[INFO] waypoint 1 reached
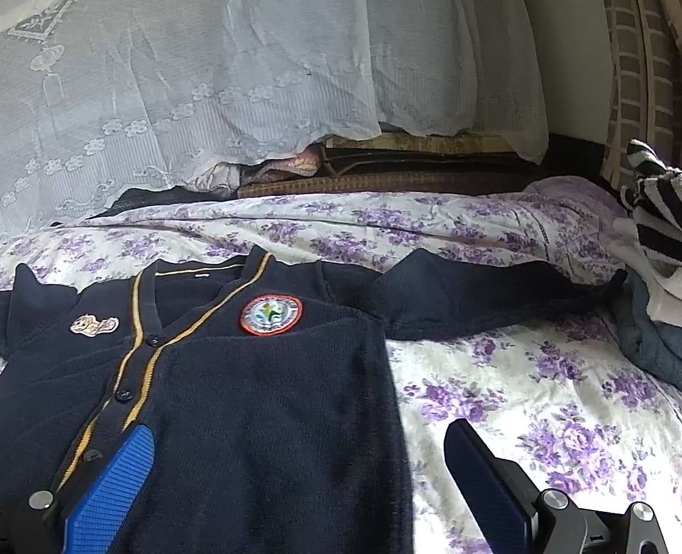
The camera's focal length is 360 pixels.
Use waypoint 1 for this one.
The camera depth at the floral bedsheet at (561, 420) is 7 inches.
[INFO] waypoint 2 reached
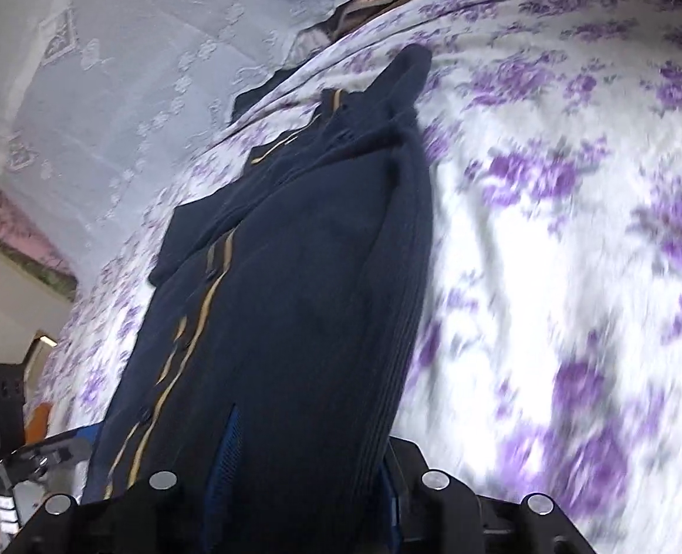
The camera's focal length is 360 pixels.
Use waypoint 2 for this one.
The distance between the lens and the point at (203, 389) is 7 inches.
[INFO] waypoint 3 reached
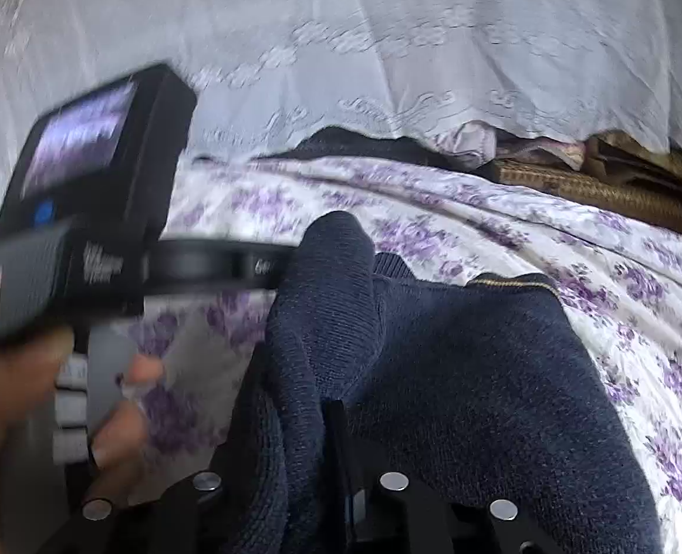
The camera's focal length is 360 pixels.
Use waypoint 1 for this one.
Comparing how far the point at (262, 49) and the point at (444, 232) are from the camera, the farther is the point at (262, 49).
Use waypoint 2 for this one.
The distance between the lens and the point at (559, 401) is 3 inches.
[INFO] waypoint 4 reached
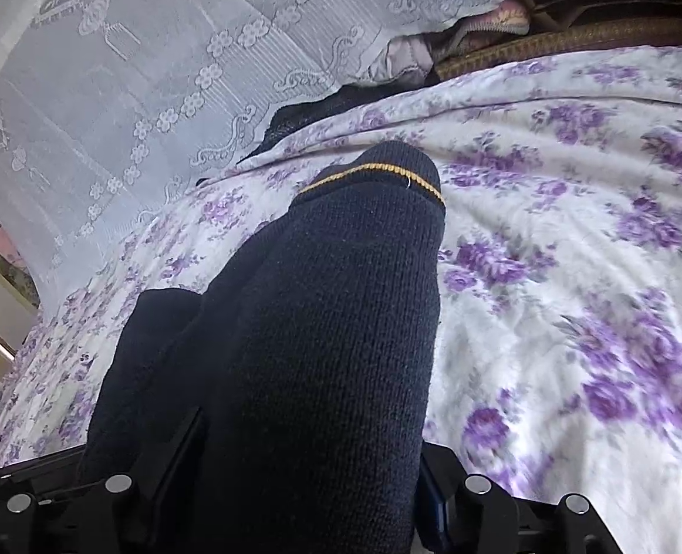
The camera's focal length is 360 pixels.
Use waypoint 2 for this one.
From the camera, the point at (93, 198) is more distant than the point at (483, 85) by 29 inches.
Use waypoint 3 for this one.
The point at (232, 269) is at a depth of 5 inches.
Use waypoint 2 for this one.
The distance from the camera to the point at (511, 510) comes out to 3 inches.
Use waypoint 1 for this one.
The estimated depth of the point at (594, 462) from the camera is 6 inches.
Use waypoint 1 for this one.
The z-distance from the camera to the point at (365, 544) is 5 inches.
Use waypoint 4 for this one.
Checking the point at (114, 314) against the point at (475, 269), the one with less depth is the point at (475, 269).
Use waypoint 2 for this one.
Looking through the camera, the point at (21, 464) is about 6 inches away.
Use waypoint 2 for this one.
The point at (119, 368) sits 13 inches from the camera.
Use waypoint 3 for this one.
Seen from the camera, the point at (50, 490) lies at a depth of 3 inches.
